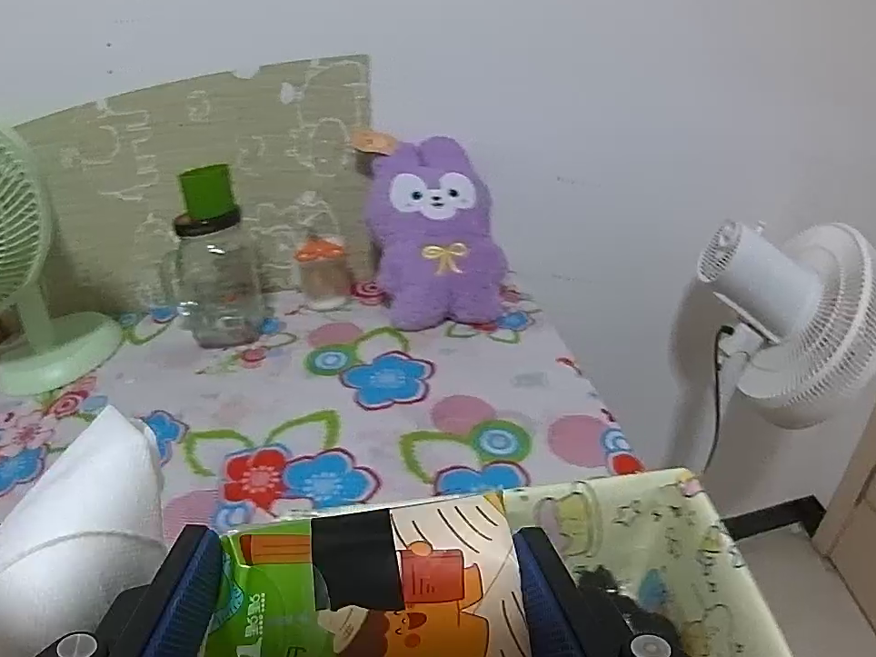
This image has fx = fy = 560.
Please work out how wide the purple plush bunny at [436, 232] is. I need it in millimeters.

Best guess: 124 mm.

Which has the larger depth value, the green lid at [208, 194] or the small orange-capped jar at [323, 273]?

I'd go with the small orange-capped jar.

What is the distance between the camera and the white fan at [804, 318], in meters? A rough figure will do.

Estimated at 0.53 m.

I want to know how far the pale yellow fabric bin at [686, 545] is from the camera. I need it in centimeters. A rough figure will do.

It's 22 cm away.

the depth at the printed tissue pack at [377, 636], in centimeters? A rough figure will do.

The depth is 10 cm.

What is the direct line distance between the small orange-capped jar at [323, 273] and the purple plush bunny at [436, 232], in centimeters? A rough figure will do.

About 14 cm apart.

